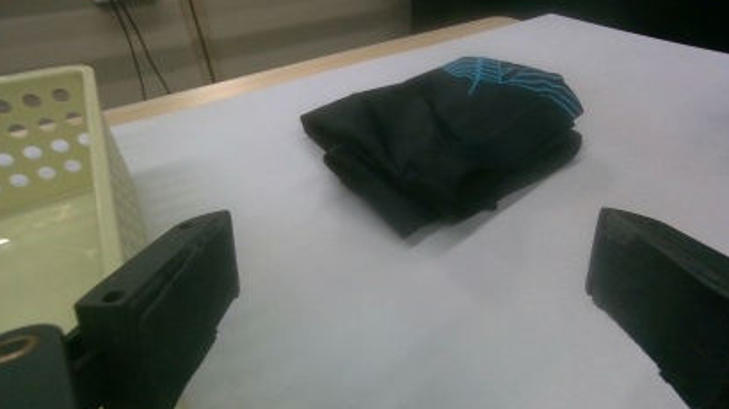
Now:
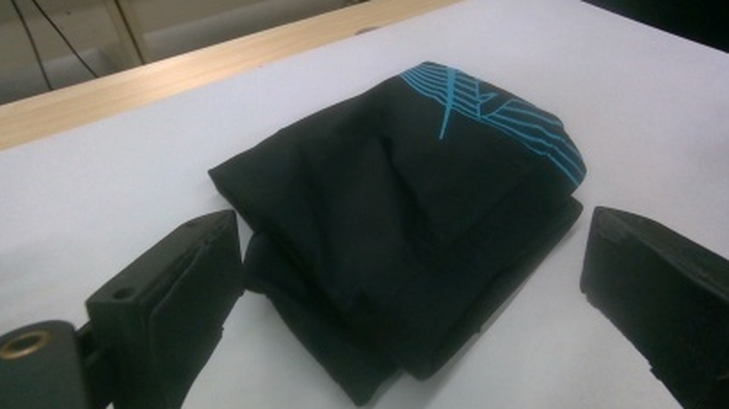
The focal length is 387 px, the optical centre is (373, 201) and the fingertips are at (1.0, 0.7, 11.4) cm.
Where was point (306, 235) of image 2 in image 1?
[371, 140]
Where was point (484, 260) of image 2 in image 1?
[499, 156]
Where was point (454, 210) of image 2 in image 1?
[478, 131]
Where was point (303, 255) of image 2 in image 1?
[369, 149]
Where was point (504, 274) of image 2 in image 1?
[516, 171]
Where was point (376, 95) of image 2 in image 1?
[422, 78]
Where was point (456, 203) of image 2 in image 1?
[480, 128]
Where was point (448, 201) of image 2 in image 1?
[475, 127]
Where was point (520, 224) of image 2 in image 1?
[528, 139]
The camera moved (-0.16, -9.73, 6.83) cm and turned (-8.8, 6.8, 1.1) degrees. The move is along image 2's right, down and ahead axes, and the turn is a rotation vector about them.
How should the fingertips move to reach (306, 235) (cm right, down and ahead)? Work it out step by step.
In image 1: (371, 140)
Lens distortion: small
Corrected for the turn = (371, 140) rotated by (8.8, -6.8, -1.1) degrees = (322, 77)
Disparity in y = 77 - 235 = -158 px
Pixels from centre = 77 - 201 = -124 px
Depth = (focal length * move down - pixels from centre * move ahead) / disparity = (387 * (-9.73) - (-124) * 6.83) / (-158) = (-3765.51 - (-846.92)) / (-158) = -2918.59 / (-158) = 18.5 cm
Right of the camera = (x - centre x) * depth / focal length = (306 - 373) * 18.5 / 387 = -3.2 cm
Down from the camera = (y - centre y) * depth / focal length = (235 - 201) * 18.5 / 387 = 1.6 cm
From the fingertips = (right, down, depth) - fingertips = (-3.2, 1.6, 18.5) - (1.0, 0.7, 11.4) = (-4.2, 0.9, 7.1) cm
Is that point where the fingertips would close? no
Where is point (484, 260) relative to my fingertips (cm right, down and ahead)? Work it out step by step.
In image 1: (499, 156)
Lens distortion: small
Corrected for the turn = (499, 156) rotated by (8.8, -6.8, -1.1) degrees = (451, 94)
Disparity in y = 94 - 260 = -166 px
Pixels from centre = 94 - 201 = -107 px
Depth = (focal length * move down - pixels from centre * move ahead) / disparity = (387 * (-9.73) - (-107) * 6.83) / (-166) = (-3765.51 - (-730.81)) / (-166) = -3034.7 / (-166) = 18.3 cm
Right of the camera = (x - centre x) * depth / focal length = (484 - 373) * 18.3 / 387 = 5.2 cm
Down from the camera = (y - centre y) * depth / focal length = (260 - 201) * 18.3 / 387 = 2.8 cm
From the fingertips = (right, down, depth) - fingertips = (5.2, 2.8, 18.3) - (1.0, 0.7, 11.4) = (4.2, 2.1, 6.9) cm
Is that point where the fingertips would close? no
